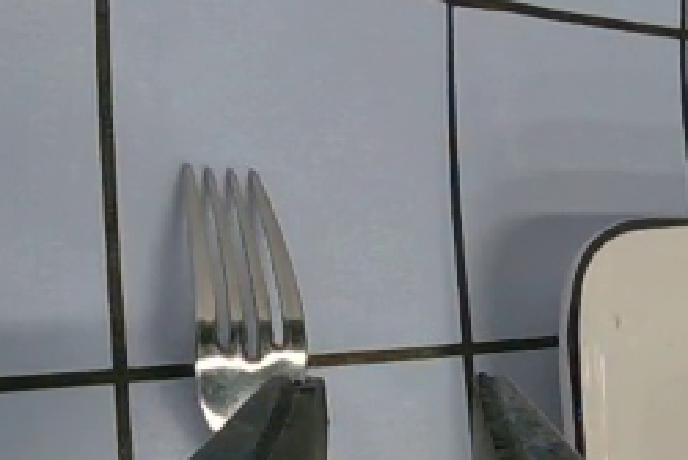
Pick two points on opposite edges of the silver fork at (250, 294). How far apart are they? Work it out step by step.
Actual size ~ 2.1 cm
Opposite edges: (196, 299), (297, 291)
Apparent size = sqrt((297 - 196)**2 + (299 - 291)**2) = 101 px
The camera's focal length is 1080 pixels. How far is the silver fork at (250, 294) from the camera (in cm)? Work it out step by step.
Depth = focal length * actual size / apparent size = 1080 * 2.1 / 101 = 22.5 cm
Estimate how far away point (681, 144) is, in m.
0.297
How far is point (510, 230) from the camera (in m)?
0.261
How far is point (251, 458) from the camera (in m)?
0.109
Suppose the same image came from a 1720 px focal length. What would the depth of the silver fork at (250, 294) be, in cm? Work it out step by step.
Depth = focal length * actual size / apparent size = 1720 * 2.1 / 101 = 35.8 cm
